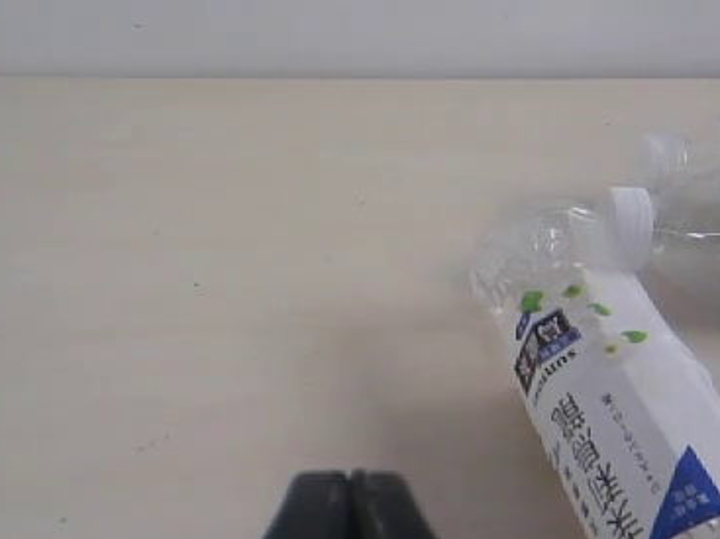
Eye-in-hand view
Question: How far back from the lens is the spot at pixel (232, 253)? (Unit: centimetres) Tell me briefly.
Answer: 48.5 cm from the camera.

Question: Estimate how far from the lens the spot at pixel (169, 434) is. (Unit: centimetres) Answer in a sentence.
Answer: The spot at pixel (169, 434) sits about 37.7 cm away.

Question: what depth is the spot at pixel (711, 153) at
(Unit: centimetres) Answer in a sentence.
Answer: The spot at pixel (711, 153) sits about 60.8 cm away.

Question: How far away from the viewer does the spot at pixel (444, 228) sit? (Unit: centimetres) Answer in a sentence.
Answer: It's roughly 51.9 cm from the lens.

Question: Are the camera and the spot at pixel (228, 345) more than 50 cm apart?
Answer: no

Question: Depth of the spot at pixel (104, 100) from the viewer? (Unit: centimetres) Tell me briefly.
Answer: 62.1 cm.

Question: Give the depth of the spot at pixel (522, 212) relative to the camera. (Unit: centimetres) Tell me briefly.
Answer: Roughly 53.8 cm from the viewpoint.

Question: Any idea how far the spot at pixel (444, 228) is from the spot at pixel (228, 345)? (Unit: centimetres) Tell me briefly.
Answer: Looks like 15.1 cm.

